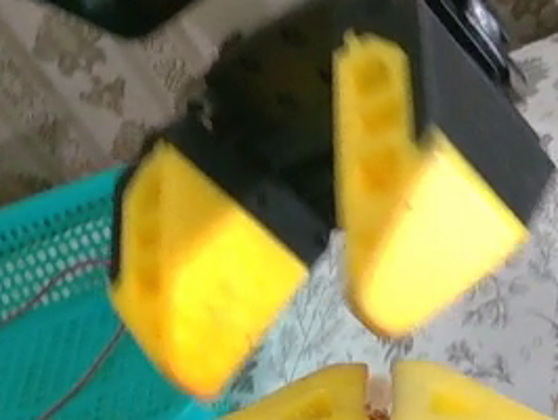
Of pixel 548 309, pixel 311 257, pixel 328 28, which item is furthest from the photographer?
pixel 548 309

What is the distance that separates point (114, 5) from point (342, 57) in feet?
0.20

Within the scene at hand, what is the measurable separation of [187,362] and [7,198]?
74.6cm

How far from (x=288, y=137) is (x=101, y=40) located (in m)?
0.58

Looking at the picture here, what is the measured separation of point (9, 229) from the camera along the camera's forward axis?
718 mm

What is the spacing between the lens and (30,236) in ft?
2.37

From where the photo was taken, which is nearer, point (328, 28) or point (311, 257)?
point (328, 28)

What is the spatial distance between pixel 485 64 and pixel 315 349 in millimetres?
432

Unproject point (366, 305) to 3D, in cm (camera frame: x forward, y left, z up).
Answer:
(16.0, -1.7, -1.8)

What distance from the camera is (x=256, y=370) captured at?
0.62 m

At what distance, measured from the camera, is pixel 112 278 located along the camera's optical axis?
0.22 m

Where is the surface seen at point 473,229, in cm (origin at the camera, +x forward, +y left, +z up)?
(16.3, -3.9, -0.4)

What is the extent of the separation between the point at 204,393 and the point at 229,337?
0.02m

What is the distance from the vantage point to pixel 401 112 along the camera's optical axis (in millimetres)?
168

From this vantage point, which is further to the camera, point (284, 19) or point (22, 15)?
point (22, 15)

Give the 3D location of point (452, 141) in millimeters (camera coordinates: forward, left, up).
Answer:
(161, -35, 14)

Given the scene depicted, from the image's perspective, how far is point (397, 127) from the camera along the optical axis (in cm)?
16.7

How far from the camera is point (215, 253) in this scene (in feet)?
0.72

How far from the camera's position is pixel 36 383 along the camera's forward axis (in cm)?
71.3

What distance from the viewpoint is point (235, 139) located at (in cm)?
24.1

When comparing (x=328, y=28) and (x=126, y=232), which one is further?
(x=126, y=232)

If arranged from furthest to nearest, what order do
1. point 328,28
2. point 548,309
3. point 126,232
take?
point 548,309
point 126,232
point 328,28

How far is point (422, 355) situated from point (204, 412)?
0.498 feet
